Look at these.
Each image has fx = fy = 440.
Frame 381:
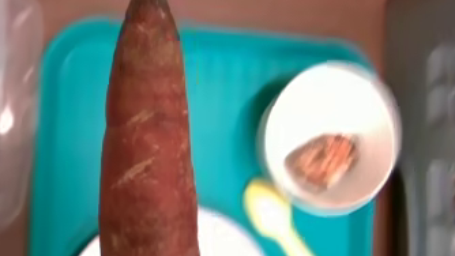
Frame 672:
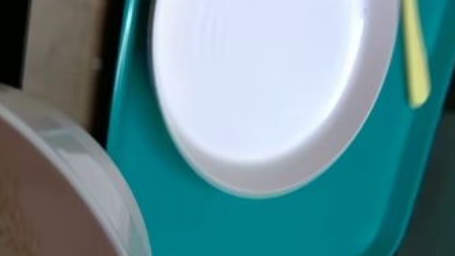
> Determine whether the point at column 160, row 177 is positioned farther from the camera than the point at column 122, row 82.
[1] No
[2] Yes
[2] Yes
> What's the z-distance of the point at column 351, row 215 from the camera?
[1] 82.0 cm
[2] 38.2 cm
[2] 38.2 cm
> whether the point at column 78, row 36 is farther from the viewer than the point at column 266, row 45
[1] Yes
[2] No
[2] No
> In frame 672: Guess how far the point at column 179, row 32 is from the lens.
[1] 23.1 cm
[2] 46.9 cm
[1] 23.1 cm
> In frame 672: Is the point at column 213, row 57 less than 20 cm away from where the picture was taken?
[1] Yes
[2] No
[2] No
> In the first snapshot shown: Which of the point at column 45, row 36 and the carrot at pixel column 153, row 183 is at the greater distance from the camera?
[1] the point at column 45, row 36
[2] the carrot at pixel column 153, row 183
[1] the point at column 45, row 36
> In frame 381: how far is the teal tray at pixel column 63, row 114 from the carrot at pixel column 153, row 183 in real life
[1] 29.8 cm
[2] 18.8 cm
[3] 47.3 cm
[1] 29.8 cm
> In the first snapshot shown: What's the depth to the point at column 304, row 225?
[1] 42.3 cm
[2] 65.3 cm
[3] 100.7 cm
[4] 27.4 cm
[1] 42.3 cm
